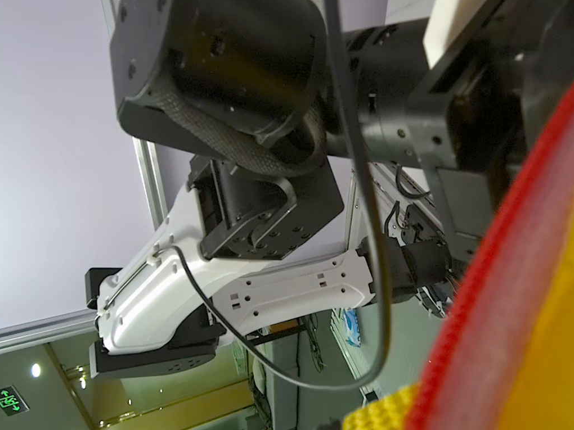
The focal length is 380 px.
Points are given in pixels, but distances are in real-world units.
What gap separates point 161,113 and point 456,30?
0.105m

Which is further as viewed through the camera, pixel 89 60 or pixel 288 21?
pixel 89 60

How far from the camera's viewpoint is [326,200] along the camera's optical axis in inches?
8.37

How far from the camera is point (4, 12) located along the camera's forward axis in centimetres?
52.6

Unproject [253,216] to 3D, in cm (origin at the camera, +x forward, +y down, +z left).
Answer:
(21.4, 0.1, 1.7)

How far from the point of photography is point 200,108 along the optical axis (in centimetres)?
14.1

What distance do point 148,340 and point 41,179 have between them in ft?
1.377

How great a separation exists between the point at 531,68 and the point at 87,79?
0.619 metres

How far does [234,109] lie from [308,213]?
84mm

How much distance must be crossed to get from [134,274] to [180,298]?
0.038 metres

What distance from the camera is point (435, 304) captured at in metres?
0.555

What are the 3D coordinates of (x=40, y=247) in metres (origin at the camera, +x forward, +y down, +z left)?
(0.714, 0.053, 0.414)

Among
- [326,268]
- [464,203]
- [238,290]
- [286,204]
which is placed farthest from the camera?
[326,268]

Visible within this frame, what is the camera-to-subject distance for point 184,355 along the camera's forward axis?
393 mm

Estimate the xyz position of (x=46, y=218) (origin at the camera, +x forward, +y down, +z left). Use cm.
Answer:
(68.8, 0.7, 38.9)

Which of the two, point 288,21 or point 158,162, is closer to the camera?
point 288,21

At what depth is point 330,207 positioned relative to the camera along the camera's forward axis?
214mm

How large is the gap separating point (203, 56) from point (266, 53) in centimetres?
2.1

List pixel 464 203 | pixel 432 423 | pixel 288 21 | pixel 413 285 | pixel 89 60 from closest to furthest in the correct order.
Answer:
1. pixel 432 423
2. pixel 464 203
3. pixel 288 21
4. pixel 413 285
5. pixel 89 60

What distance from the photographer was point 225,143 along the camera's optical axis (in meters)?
0.160

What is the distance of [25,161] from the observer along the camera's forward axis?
2.064ft

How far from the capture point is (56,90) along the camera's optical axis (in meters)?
0.587

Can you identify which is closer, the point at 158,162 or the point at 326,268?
the point at 326,268
